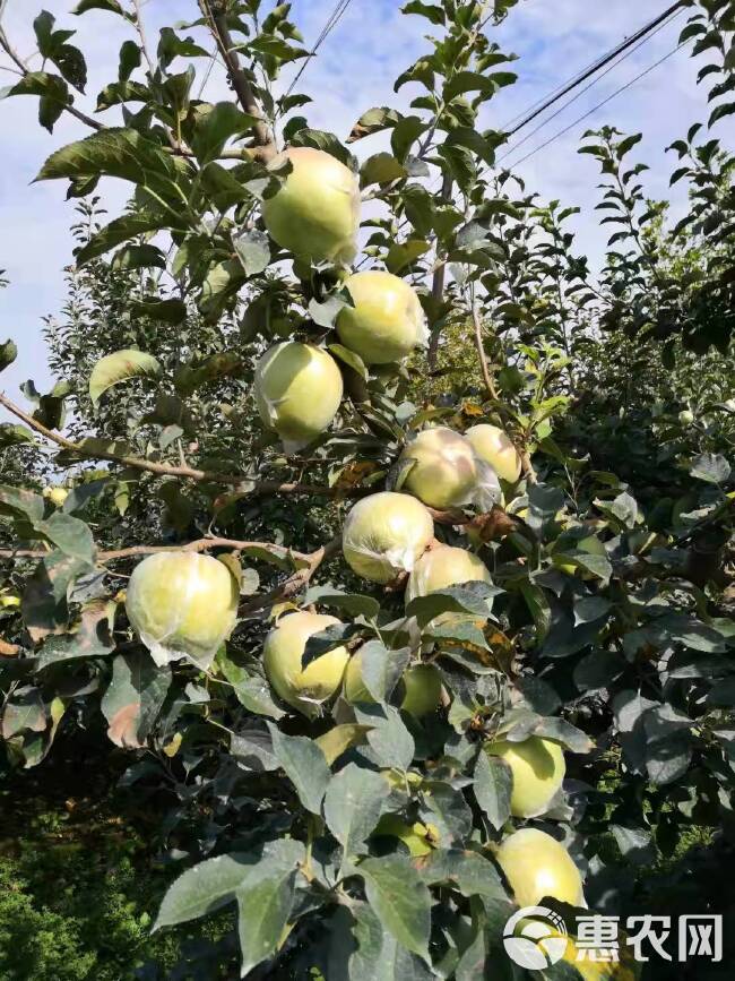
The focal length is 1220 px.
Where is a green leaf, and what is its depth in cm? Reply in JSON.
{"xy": [121, 163], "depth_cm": 84.4}
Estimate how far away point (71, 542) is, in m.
0.873
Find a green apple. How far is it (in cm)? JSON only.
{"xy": [314, 207], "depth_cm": 86.6}
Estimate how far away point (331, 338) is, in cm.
98.0
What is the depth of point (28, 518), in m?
0.897
